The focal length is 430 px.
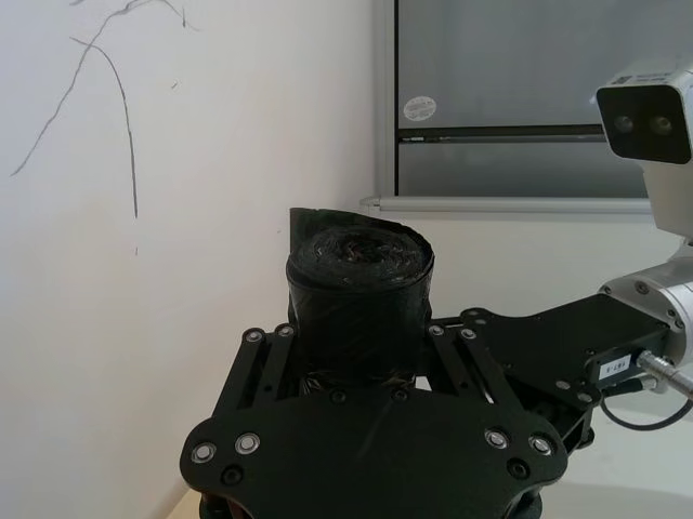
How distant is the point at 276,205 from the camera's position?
0.521m

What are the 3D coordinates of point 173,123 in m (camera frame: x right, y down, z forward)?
(-0.128, -0.103, 0.316)

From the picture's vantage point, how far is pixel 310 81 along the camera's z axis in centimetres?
57.6

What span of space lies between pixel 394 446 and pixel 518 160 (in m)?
1.040

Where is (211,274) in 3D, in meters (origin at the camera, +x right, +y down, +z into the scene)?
(-0.127, 0.012, 0.405)

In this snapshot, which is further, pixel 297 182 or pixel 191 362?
pixel 297 182

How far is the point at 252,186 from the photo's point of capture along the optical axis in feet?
1.491

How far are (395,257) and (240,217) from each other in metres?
0.324

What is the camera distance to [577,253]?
0.813 metres

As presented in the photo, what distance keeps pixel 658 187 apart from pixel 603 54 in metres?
0.912

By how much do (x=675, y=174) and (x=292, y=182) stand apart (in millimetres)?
428

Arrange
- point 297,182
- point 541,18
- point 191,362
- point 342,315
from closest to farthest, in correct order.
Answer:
point 342,315 → point 191,362 → point 297,182 → point 541,18

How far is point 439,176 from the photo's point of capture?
1069mm

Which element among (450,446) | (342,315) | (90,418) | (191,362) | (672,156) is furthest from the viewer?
(191,362)

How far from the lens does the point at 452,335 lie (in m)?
0.158

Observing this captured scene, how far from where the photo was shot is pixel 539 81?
964mm

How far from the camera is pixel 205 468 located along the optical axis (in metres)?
0.105

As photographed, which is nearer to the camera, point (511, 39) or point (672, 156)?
point (672, 156)

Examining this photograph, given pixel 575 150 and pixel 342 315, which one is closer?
pixel 342 315

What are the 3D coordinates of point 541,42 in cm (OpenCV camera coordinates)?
(43.6, -48.6, 93.7)

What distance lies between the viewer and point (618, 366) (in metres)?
0.201

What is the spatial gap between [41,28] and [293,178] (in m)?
0.358
